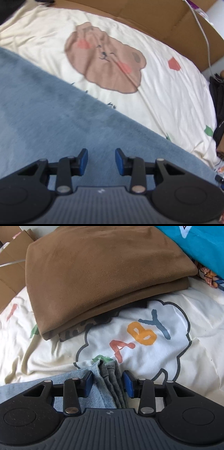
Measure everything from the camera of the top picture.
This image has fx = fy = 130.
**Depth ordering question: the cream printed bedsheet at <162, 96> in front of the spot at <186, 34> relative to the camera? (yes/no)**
yes

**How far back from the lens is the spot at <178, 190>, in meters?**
Roughly 0.054 meters.

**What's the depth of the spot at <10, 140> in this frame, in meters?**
It's 0.141 meters away.

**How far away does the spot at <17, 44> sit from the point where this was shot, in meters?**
Roughly 0.212 meters.

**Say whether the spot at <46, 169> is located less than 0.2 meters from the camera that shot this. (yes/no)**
yes

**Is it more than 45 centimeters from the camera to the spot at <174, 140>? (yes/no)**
no

